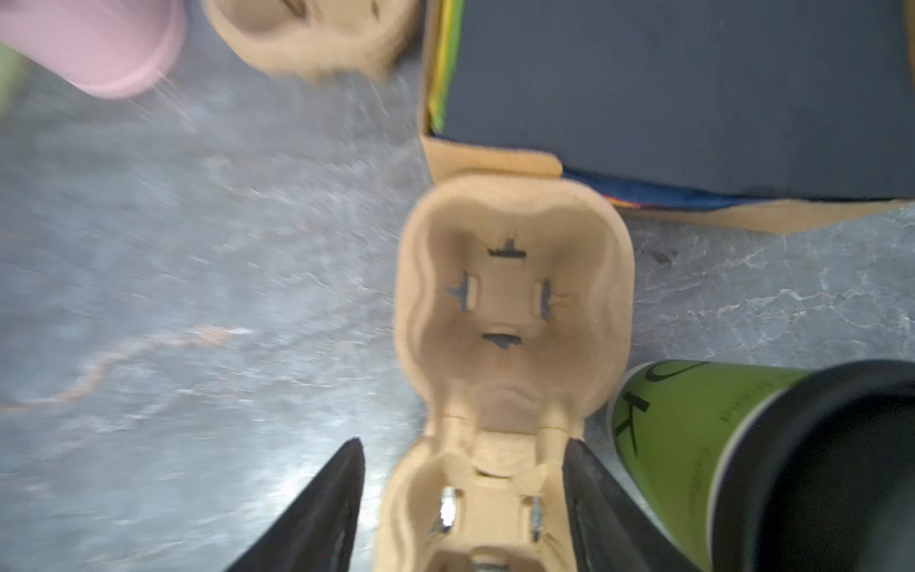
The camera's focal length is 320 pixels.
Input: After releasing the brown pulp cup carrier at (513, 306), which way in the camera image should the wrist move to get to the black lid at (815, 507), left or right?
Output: Right.
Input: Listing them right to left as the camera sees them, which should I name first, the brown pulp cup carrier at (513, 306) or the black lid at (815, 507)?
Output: The black lid.
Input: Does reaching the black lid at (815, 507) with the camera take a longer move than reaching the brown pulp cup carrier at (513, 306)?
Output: No.
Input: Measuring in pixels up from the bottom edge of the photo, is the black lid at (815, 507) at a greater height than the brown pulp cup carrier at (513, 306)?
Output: No.
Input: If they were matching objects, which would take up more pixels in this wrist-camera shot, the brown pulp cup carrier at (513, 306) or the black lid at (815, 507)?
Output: The black lid.
